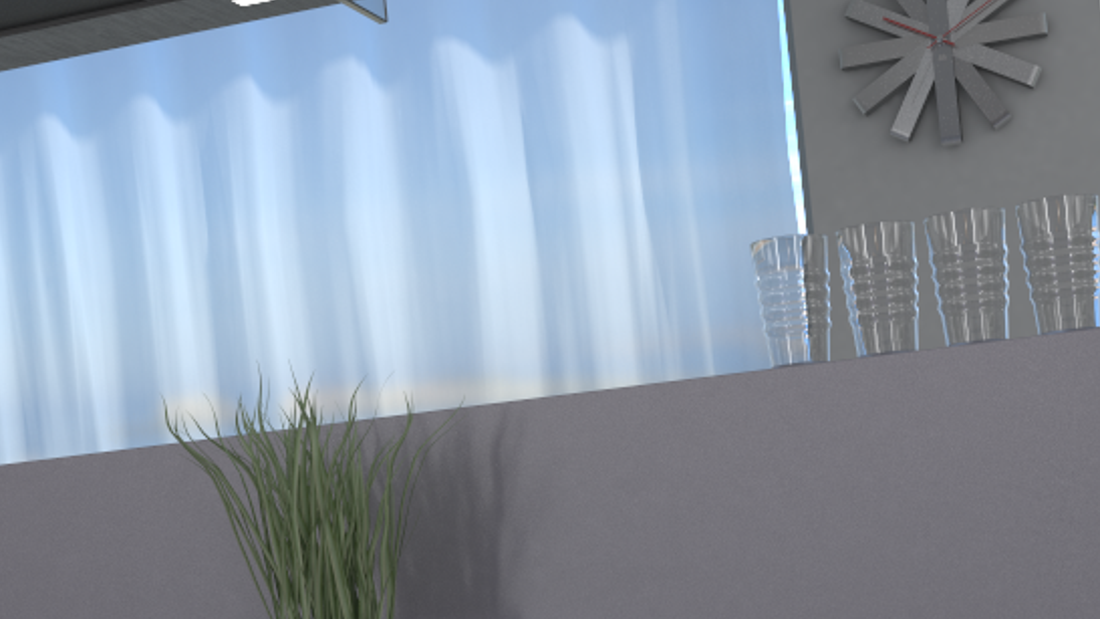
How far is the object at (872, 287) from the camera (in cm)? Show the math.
Edge pixels: (875, 222), (888, 353)
True size ≈ 11.9 cm
Size in pixels = sqrt((888 - 875)^2 + (353 - 222)^2) = 132 px
Focal length ≈ 1790 px
Distance = focal length * true size / size in pixels = 1790 * 11.9 / 132 = 161.4 cm
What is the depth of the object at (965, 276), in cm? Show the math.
Edge pixels: (963, 210), (979, 341)
True size ≈ 11.8 cm
Size in pixels = sqrt((979 - 963)^2 + (341 - 210)^2) = 132 px
Distance = focal length * true size / size in pixels = 1790 * 11.8 / 132 = 160.0 cm
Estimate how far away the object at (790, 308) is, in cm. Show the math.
Edge pixels: (786, 235), (800, 363)
True size ≈ 11.9 cm
Size in pixels = sqrt((800 - 786)^2 + (363 - 235)^2) = 129 px
Distance = focal length * true size / size in pixels = 1790 * 11.9 / 129 = 165.1 cm
